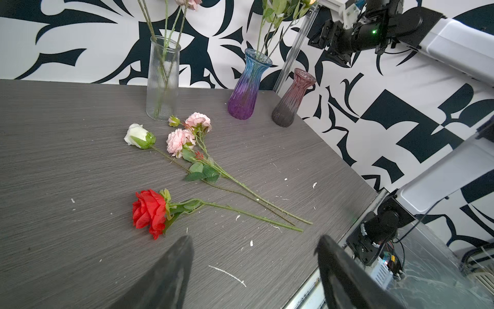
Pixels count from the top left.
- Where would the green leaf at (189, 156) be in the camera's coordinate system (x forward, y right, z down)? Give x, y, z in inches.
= (17.9, -6.6, 0.8)
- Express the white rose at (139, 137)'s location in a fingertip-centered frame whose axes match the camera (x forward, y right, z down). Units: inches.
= (12.4, -10.6, -2.9)
